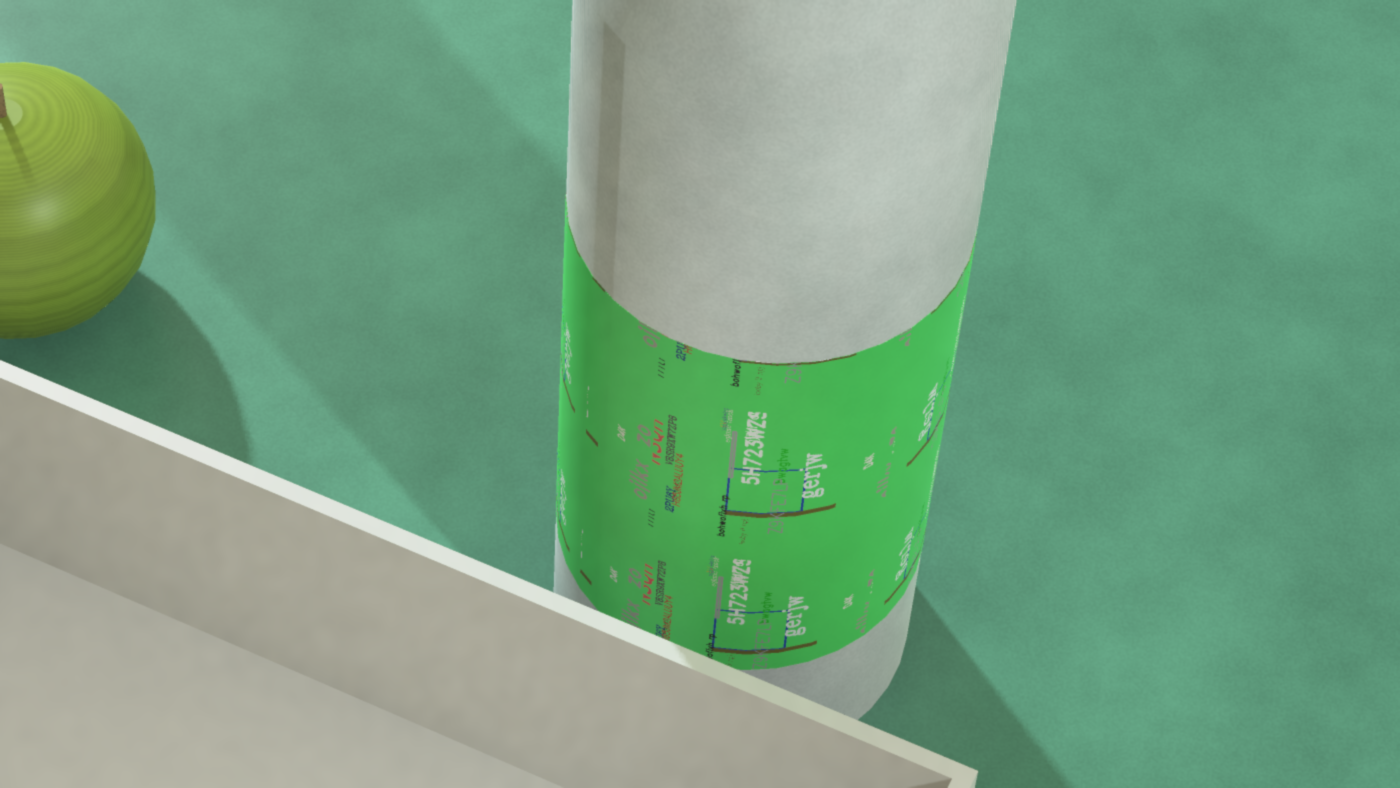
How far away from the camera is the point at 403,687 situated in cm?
84.8

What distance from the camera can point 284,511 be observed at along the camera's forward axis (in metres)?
0.813

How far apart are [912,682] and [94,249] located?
0.229 metres

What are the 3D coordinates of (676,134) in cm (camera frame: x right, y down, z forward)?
(-0.5, -5.0, 69.1)

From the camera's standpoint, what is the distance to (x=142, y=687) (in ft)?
2.823

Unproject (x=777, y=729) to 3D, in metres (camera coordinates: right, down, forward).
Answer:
(0.017, 0.074, 0.788)

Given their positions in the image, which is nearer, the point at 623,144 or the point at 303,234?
the point at 623,144

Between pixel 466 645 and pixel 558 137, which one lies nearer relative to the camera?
pixel 466 645

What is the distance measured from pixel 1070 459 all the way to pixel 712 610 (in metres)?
0.147

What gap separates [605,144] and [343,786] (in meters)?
0.206

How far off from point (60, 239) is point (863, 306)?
248 mm

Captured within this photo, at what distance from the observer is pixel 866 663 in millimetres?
849

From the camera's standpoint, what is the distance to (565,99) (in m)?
0.987

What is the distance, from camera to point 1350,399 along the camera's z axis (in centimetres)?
93.7

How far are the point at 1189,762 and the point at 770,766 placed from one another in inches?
4.79

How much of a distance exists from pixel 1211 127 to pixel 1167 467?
120 millimetres

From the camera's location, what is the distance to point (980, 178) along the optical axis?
733mm

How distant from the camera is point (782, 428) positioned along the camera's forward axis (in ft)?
2.477

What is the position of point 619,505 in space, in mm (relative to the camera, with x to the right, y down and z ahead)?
(-18, 25, 797)

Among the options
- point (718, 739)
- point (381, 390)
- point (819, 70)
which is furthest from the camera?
point (381, 390)

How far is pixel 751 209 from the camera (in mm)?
700

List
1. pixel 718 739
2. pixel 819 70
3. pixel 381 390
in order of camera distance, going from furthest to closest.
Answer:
pixel 381 390
pixel 718 739
pixel 819 70

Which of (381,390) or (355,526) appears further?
(381,390)
